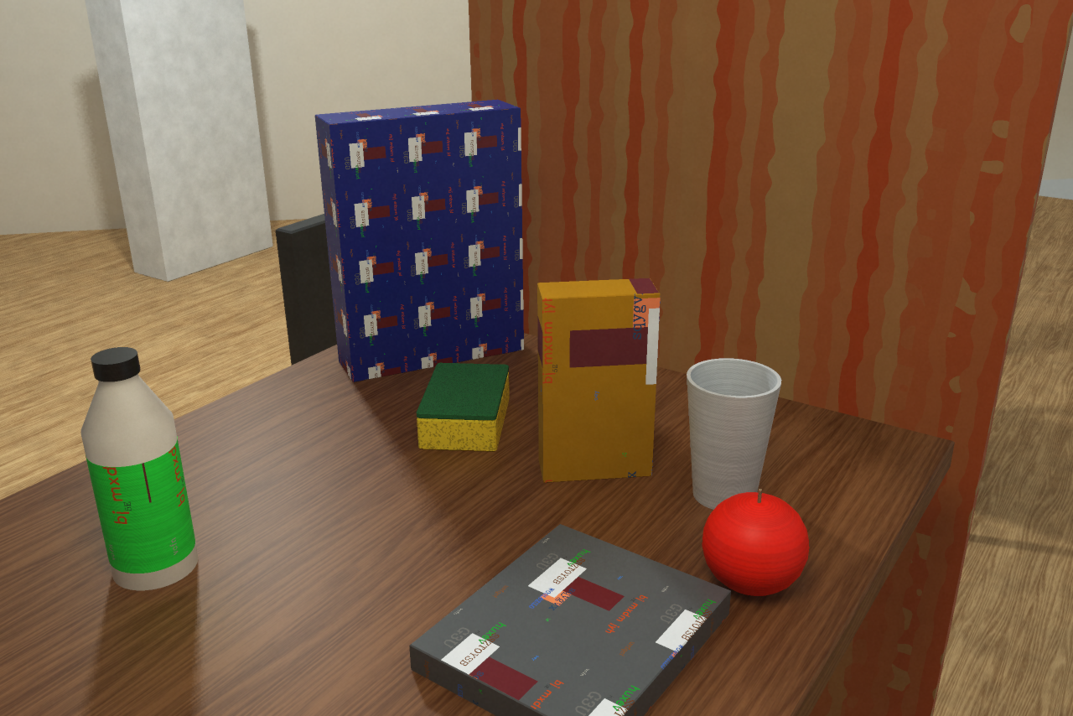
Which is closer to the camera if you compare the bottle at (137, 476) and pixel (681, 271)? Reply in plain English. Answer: It looks like the bottle at (137, 476) is nearer.
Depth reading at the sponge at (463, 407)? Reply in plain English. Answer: It's about 89.9 centimeters away.
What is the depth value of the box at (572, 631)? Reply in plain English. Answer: Around 64.0 centimeters.
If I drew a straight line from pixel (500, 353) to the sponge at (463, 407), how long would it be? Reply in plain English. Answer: I get 21.4 centimeters.
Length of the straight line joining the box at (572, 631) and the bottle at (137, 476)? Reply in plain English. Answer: Around 31.8 centimeters.
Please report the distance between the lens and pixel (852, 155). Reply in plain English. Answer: 101.5 centimeters from the camera.
